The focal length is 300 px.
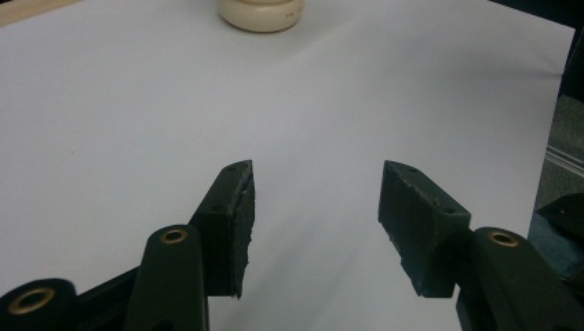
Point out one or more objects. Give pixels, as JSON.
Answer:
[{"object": "holder", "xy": [263, 13]}]

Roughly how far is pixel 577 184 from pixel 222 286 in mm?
1439

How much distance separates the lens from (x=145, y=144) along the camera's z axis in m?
0.233

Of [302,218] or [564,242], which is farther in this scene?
[564,242]

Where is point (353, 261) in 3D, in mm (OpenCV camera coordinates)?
(40, 62, 194)

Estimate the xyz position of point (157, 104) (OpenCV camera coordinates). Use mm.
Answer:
(-117, -54, 260)

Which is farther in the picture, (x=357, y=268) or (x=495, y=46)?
(x=495, y=46)

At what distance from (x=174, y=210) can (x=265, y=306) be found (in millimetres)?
88

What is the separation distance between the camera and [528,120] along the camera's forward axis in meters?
0.293

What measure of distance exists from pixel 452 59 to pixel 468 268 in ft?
1.128

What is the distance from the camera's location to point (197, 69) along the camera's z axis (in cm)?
29.2

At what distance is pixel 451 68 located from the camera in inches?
13.14

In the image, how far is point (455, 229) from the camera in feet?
0.233

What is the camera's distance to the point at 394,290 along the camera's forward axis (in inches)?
7.30

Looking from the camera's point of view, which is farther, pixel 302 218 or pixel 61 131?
pixel 61 131

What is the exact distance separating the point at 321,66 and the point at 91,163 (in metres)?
0.226

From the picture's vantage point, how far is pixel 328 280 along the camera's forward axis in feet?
0.608

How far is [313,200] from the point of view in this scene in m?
0.218
